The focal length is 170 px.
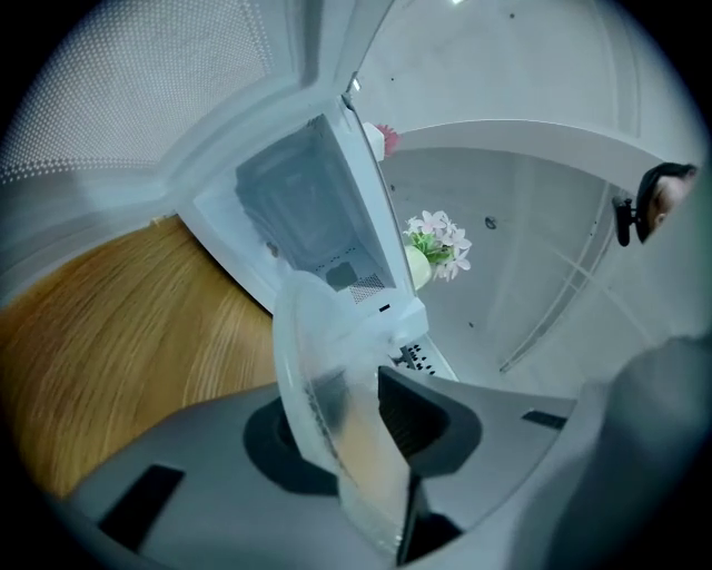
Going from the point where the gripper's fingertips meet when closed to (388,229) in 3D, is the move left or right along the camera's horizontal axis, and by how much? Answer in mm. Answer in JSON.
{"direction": "right", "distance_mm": 36}

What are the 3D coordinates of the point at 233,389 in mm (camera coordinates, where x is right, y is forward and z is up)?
(-126, 132, -106)

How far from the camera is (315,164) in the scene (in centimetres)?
33.1

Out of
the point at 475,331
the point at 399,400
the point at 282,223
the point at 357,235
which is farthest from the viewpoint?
the point at 475,331

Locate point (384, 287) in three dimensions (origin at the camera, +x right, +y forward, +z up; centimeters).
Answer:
(5.0, 30.4, -0.4)

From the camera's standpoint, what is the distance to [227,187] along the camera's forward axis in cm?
20.0

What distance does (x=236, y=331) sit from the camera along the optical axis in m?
0.181

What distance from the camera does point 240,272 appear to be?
0.196 metres

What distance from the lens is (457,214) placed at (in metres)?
2.429

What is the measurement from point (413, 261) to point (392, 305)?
12.4 centimetres

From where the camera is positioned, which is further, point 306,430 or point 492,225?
point 492,225

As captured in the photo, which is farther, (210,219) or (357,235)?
(357,235)

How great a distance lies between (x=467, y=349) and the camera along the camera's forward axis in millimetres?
4045

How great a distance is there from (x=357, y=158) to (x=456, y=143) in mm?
1498

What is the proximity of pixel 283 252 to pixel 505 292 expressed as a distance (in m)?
3.287

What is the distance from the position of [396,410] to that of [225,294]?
9.16 inches

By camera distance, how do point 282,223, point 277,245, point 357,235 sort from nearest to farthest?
point 277,245 → point 282,223 → point 357,235

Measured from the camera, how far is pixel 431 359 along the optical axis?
18.965ft

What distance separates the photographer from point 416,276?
14.57 inches

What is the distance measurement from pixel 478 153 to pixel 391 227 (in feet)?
8.092

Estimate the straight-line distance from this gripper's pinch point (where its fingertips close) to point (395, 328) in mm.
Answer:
205

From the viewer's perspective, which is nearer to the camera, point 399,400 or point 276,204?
point 399,400

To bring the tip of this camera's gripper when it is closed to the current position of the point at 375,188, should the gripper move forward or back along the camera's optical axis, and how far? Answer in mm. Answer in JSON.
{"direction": "forward", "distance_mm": 75}

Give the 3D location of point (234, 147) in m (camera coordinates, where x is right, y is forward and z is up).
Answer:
(-0.114, 0.108, 0.128)

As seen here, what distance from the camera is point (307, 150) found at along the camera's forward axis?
0.306 metres

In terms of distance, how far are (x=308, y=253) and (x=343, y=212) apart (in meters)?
0.149

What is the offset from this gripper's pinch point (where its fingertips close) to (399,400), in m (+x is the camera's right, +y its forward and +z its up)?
(0.014, -0.035, -0.006)
